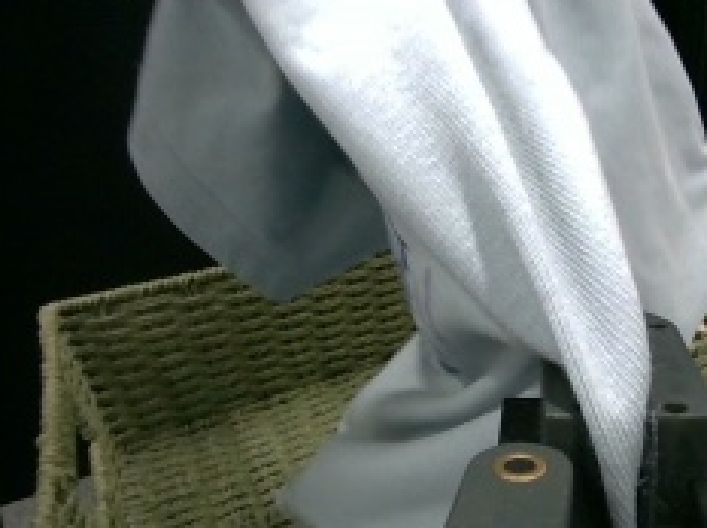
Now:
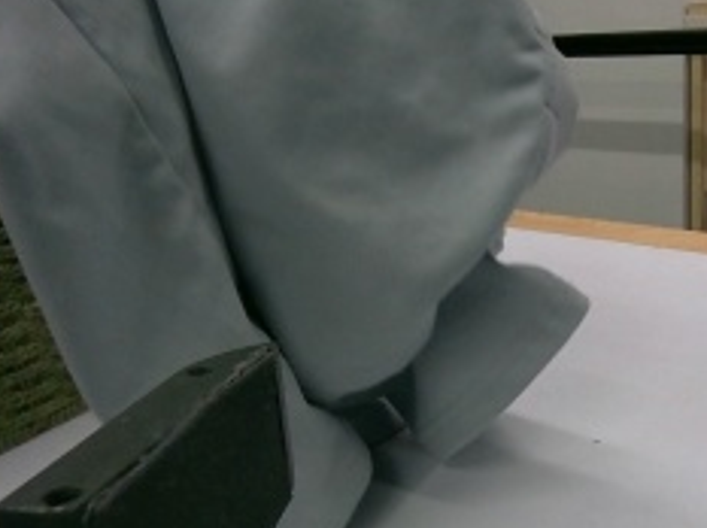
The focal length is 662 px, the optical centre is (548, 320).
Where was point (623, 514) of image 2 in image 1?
out of view
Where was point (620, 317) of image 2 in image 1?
out of view
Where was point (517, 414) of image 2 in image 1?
out of view
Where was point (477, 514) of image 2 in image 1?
out of view
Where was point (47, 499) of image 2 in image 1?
on the gripper
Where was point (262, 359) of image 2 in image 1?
on the gripper
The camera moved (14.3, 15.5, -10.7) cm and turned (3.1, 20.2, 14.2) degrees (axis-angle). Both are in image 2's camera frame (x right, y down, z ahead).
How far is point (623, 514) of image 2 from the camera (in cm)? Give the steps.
In image 1: out of view, so can't triangulate
Depth ≈ 27.2 cm
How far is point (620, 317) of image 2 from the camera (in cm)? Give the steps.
In image 1: out of view, so can't triangulate
Depth ≈ 42.6 cm
